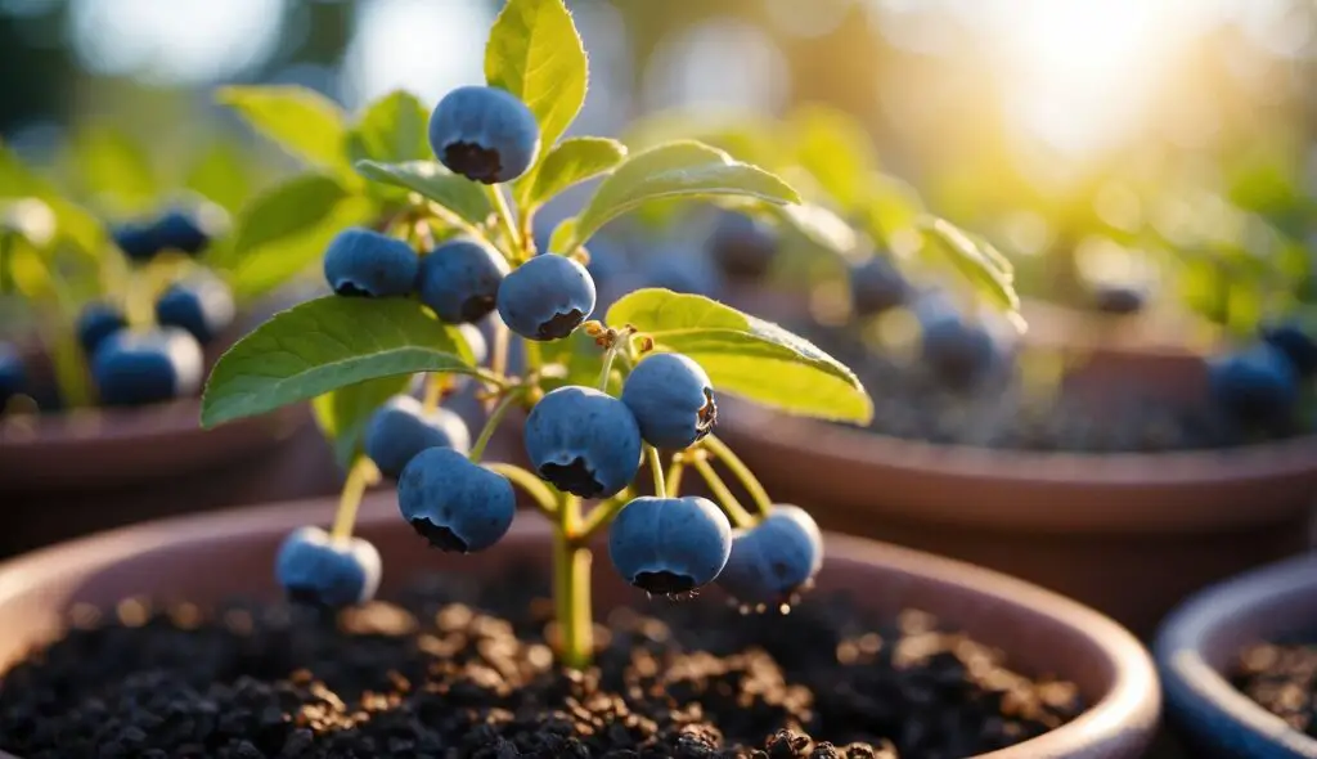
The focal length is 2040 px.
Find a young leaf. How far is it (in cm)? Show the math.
Pixel: (328, 354)
Opposite edges: (207, 382), (454, 327)
Span in pixels = sqrt((454 - 207)^2 + (382 - 327)^2) = 253 px
Real span ≈ 3.0 cm
Distance from the camera = focal length * real span / span in pixels = 2040 * 3.0 / 253 = 24.2 cm
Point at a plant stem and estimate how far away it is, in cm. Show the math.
Pixel: (571, 588)
Opposite edges: (566, 494), (578, 668)
Span in pixels = sqrt((578 - 566)^2 + (668 - 494)^2) = 174 px
Real span ≈ 2.4 cm
Distance from the camera = focal length * real span / span in pixels = 2040 * 2.4 / 174 = 28.1 cm
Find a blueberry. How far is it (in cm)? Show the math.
Pixel: (669, 543)
Opposite edges: (608, 546), (731, 540)
Span in pixels = sqrt((731 - 608)^2 + (546 - 540)^2) = 123 px
Real span ≈ 1.4 cm
Distance from the camera = focal length * real span / span in pixels = 2040 * 1.4 / 123 = 23.2 cm
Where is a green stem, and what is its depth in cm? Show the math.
Pixel: (741, 474)
Opposite edges: (709, 436), (772, 510)
Span in pixels = sqrt((772 - 709)^2 + (510 - 436)^2) = 97 px
Real span ≈ 1.3 cm
Distance from the camera = focal length * real span / span in pixels = 2040 * 1.3 / 97 = 27.3 cm
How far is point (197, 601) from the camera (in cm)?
32.9
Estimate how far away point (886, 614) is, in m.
0.323
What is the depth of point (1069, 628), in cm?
30.0
